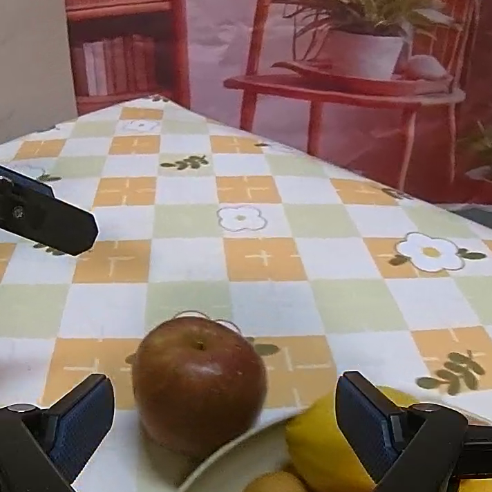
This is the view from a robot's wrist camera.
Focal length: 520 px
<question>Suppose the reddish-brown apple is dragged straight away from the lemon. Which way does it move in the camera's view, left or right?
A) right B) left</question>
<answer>B</answer>
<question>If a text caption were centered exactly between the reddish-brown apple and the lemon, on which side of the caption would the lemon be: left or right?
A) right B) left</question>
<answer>A</answer>
